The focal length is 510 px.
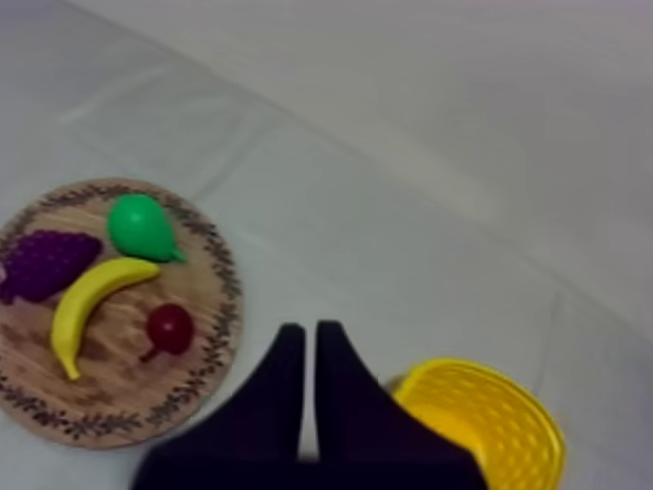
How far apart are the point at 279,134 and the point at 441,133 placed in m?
0.209

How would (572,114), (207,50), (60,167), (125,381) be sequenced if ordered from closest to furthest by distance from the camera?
1. (125,381)
2. (572,114)
3. (60,167)
4. (207,50)

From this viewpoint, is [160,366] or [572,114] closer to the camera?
[160,366]

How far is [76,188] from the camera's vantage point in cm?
54.1

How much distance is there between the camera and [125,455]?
422 mm

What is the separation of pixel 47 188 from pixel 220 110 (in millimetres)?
251

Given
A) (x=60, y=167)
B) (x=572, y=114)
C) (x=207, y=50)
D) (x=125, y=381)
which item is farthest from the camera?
(x=207, y=50)

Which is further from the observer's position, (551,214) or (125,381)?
(551,214)

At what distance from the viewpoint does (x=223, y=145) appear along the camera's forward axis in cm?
62.7

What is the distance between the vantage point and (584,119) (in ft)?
1.663

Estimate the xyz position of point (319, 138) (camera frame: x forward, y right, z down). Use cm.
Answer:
(66.5, -0.9, -14.1)

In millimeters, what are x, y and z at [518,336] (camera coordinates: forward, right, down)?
(578, 232, 112)

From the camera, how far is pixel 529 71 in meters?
0.506

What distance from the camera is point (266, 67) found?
0.660 metres

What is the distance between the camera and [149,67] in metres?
0.672

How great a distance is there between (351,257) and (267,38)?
312 millimetres

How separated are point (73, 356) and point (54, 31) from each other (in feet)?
1.793

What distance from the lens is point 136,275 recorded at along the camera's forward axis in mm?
491

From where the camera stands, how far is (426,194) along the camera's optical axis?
655mm

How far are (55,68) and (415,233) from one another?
1.864 feet

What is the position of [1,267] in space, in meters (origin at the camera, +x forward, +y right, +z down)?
(0.475, -0.357, 0.025)

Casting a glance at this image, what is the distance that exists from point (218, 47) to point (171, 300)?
0.375m

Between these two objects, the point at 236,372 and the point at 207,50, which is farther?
the point at 207,50
